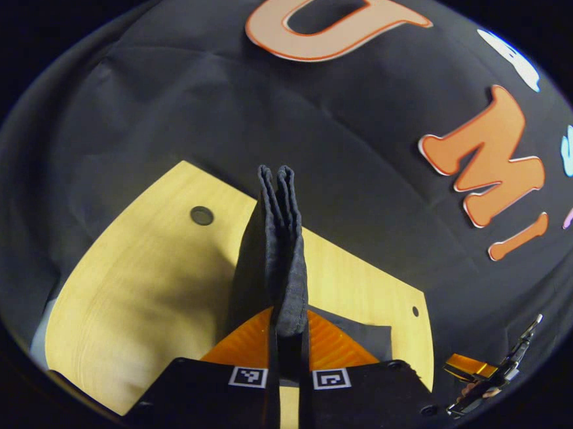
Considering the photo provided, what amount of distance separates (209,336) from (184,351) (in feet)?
0.17

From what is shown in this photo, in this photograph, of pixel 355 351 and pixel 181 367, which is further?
pixel 355 351

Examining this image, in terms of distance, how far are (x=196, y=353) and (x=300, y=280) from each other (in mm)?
259

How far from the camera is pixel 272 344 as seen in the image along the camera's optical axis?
85 mm

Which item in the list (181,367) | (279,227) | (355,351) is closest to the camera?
(181,367)

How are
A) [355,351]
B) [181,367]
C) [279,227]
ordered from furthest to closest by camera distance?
[279,227] → [355,351] → [181,367]

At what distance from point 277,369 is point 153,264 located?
0.31 metres

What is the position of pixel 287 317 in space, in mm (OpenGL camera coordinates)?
(0, -69, -110)

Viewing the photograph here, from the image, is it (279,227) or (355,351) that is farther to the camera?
(279,227)

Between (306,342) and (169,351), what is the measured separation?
0.880 feet

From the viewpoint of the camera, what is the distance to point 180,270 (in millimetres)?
311

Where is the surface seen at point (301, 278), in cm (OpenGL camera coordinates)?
(1.0, -4.7, -12.9)

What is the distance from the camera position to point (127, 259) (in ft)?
0.87

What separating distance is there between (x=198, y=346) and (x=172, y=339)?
0.140 ft

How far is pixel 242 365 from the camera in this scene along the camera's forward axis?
0.06 metres

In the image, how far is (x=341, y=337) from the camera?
0.300 feet

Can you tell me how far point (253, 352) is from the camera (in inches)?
3.04

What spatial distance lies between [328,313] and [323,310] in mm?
15

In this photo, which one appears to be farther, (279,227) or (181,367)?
(279,227)

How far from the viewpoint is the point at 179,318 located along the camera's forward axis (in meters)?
0.26

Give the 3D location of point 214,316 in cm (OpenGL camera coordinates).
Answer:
(-11.9, -18.8, -29.0)

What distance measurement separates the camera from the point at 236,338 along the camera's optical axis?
9.1 centimetres

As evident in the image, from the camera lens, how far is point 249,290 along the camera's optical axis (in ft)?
0.57
